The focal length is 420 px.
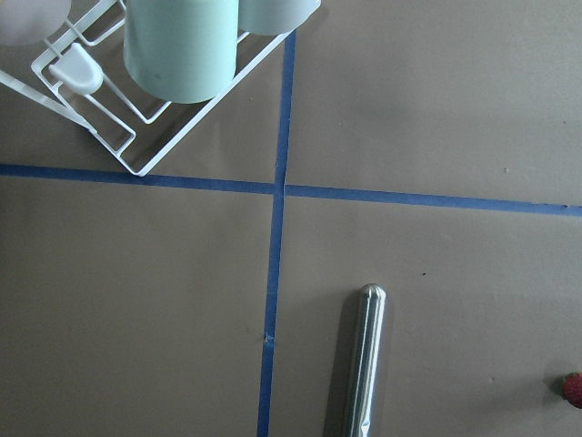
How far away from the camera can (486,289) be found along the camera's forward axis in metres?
0.383

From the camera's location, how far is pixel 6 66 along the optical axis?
36.6 centimetres

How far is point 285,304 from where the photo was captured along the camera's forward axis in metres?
0.375

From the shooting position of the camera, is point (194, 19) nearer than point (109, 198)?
Yes

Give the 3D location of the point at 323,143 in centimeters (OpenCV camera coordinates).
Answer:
(2.8, -6.9, 37.8)

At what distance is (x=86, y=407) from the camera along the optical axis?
0.366m

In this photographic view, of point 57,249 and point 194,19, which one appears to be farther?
point 57,249

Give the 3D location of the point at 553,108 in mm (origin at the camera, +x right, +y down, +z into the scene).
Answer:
(240, -103, 387)

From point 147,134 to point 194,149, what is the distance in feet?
0.138

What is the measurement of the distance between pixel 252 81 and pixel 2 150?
0.741ft

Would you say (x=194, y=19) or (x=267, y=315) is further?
(x=267, y=315)

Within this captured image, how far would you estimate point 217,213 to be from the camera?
374mm

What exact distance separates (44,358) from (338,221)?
0.283m

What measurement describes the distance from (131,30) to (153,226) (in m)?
0.170

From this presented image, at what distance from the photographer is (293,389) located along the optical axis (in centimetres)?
37.4

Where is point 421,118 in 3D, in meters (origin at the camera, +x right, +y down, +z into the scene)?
(0.117, -0.092, 0.382)

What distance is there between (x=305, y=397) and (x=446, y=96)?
29.8 cm

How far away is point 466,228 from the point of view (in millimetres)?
383

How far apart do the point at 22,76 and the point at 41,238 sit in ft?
0.467

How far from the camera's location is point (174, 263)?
14.62 inches

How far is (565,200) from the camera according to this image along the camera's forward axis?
0.387m
